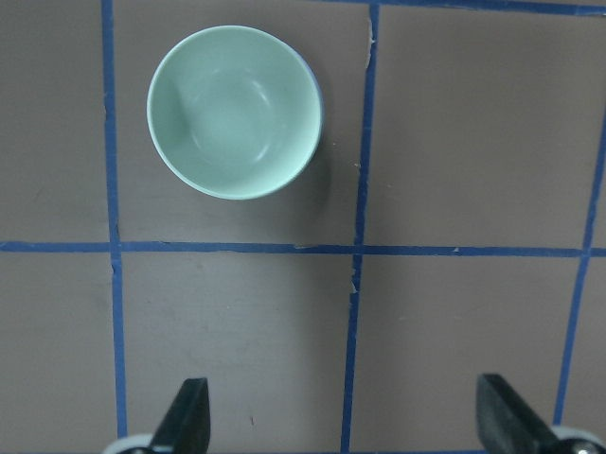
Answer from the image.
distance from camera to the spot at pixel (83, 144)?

about 16.3 inches

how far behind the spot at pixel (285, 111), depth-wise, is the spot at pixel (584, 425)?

about 3.8 inches

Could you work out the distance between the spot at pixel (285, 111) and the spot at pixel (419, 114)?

about 5.2 inches

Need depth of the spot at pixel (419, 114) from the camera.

about 16.8 inches

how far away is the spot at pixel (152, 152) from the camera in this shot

about 16.5 inches

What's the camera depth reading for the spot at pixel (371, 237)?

about 17.6 inches

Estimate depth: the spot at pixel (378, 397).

about 18.9 inches

